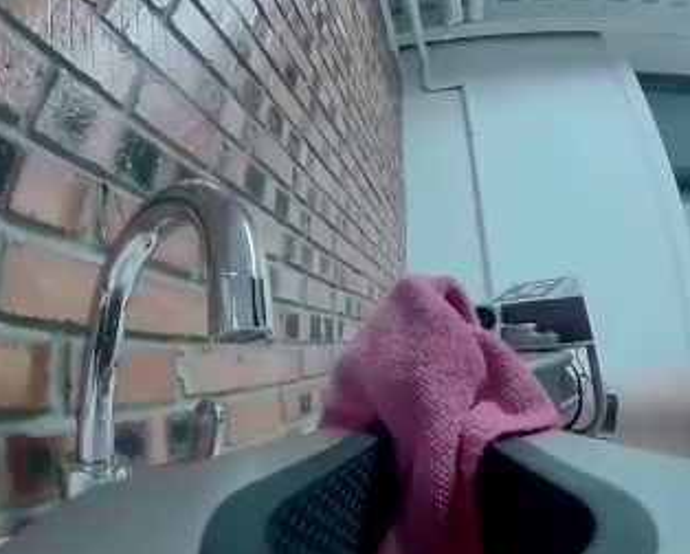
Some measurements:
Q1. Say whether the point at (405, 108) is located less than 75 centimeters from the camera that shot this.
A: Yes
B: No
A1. B

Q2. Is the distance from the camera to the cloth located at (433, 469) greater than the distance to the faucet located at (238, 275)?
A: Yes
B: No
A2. B

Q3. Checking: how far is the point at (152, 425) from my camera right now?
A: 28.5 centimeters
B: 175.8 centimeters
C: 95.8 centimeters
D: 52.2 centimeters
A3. A

